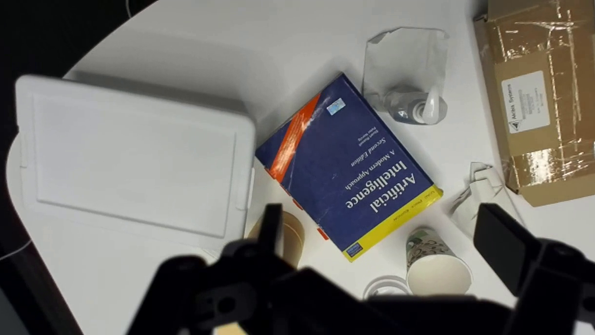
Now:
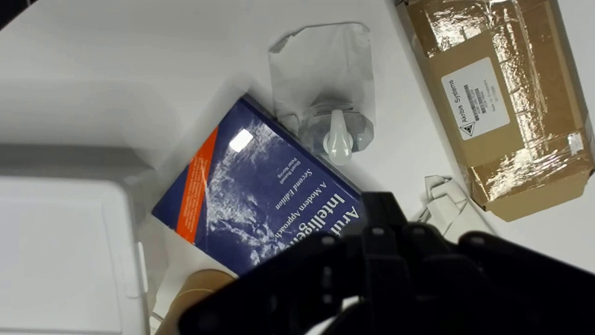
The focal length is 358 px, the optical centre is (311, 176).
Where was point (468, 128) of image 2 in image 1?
[515, 124]
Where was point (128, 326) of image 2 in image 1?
[231, 232]
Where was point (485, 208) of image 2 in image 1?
[517, 192]
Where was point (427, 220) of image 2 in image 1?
[466, 197]
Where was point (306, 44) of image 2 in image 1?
[397, 41]
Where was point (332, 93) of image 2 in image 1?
[410, 82]
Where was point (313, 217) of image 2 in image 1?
[378, 177]
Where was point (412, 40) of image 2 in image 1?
[483, 49]
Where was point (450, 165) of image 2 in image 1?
[493, 155]
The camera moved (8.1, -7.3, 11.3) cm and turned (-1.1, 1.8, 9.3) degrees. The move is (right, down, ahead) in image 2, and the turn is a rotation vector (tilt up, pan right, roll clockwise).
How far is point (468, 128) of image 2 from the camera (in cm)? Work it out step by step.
In image 1: (515, 124)
Lens distortion: small
Without the rotation = (515, 124) rotated by (1.1, -1.8, -9.3) degrees = (490, 87)
Disparity in y = 87 - 128 = -41 px
Pixels from centre = 87 - 176 = -89 px
Depth = (focal length · move down - pixels from centre · move ahead) / disparity = (358 · (-7.3) - (-89) · 11.3) / (-41) = (-2613.4 - (-1005.7)) / (-41) = -1607.7 / (-41) = 39.2 cm
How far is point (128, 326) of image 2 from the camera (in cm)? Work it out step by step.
In image 1: (231, 232)
Lens distortion: small
Without the rotation = (231, 232) rotated by (1.1, -1.8, -9.3) degrees = (229, 239)
Disparity in x = 229 - 128 = 101 px
Pixels from centre = 229 - 311 = -82 px
Depth = (focal length · move right - pixels from centre · move ahead) / disparity = (358 · 8.1 - (-82) · 11.3) / 101 = (2899.8 - (-926.6)) / 101 = 3826.4 / 101 = 37.9 cm
